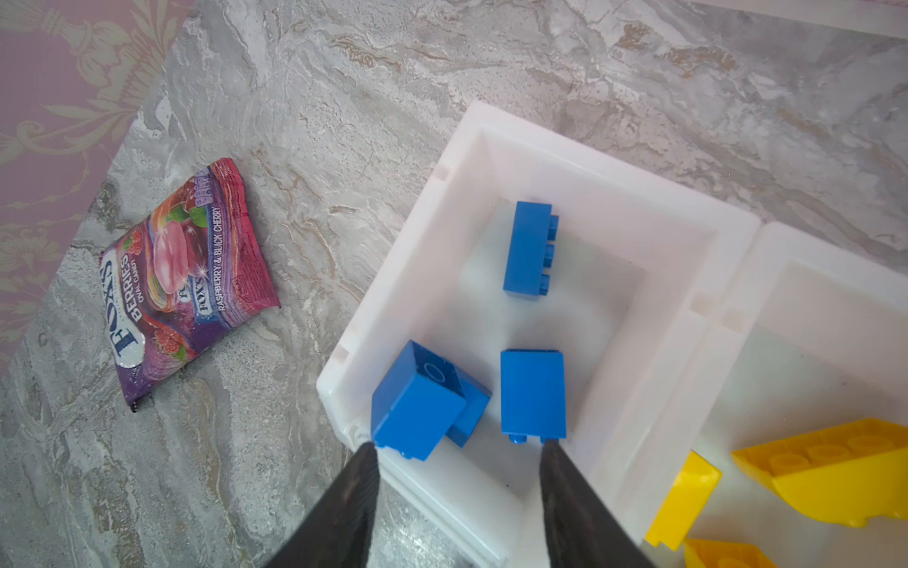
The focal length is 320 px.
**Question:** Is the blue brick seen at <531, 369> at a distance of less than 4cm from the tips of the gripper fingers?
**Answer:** No.

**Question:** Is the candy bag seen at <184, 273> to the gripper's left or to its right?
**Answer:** Left.

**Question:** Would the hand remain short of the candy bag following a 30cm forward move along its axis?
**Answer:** No.

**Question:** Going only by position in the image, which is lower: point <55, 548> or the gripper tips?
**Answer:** Point <55, 548>.

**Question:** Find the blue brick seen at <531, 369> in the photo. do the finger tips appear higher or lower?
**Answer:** Lower.

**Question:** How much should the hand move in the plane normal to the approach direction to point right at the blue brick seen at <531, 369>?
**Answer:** Right 3.9cm / down 2.4cm.

